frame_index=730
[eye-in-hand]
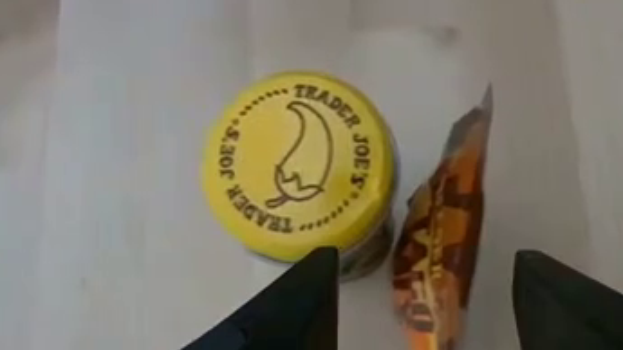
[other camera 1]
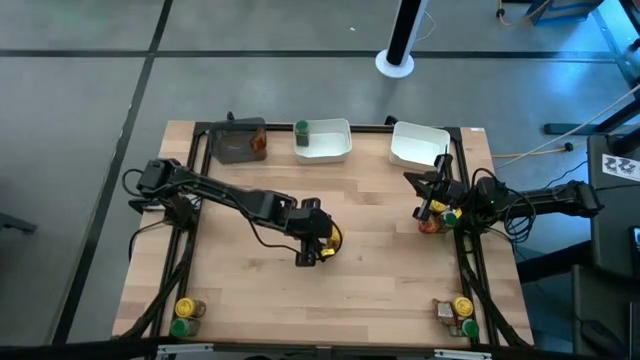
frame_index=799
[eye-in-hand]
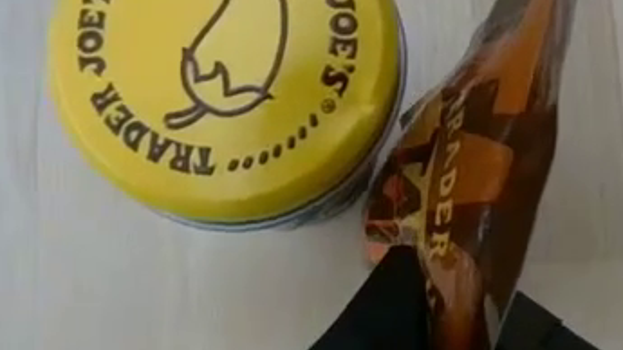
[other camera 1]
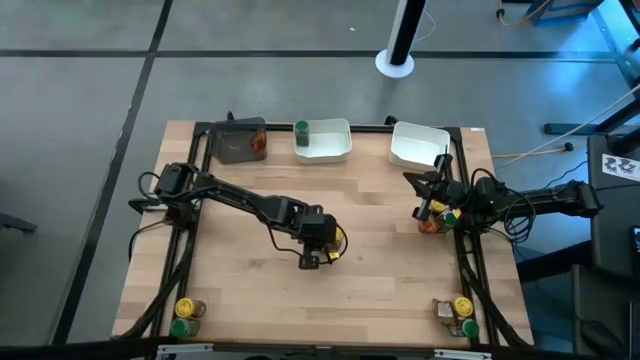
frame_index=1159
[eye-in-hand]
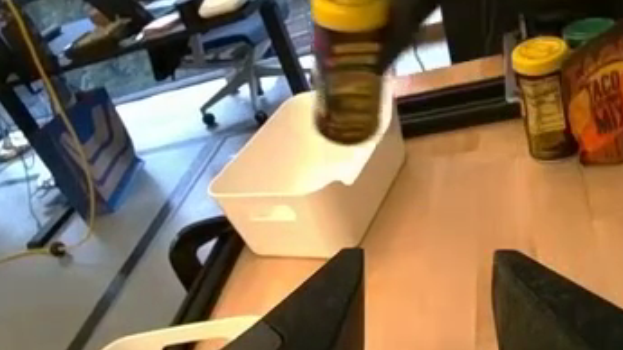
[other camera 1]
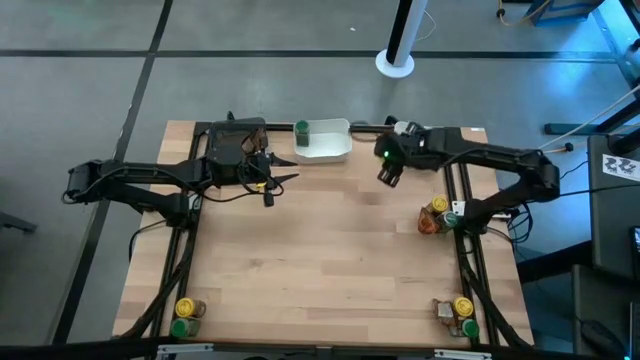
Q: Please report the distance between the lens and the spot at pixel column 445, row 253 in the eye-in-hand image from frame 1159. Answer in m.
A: Roughly 0.490m from the viewpoint.
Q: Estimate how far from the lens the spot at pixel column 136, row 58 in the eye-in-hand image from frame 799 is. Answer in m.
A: Estimated at 0.077m.
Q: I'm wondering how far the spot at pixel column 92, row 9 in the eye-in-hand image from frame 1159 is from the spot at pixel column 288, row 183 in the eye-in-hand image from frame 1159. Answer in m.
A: Straight line: 1.941m.
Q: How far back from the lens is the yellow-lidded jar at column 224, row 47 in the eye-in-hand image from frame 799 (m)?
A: Roughly 0.076m from the viewpoint.
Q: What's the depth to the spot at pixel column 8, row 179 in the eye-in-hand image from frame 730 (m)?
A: 0.269m or so.
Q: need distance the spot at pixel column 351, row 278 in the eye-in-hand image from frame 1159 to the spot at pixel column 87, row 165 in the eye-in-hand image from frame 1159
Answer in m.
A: 2.850m
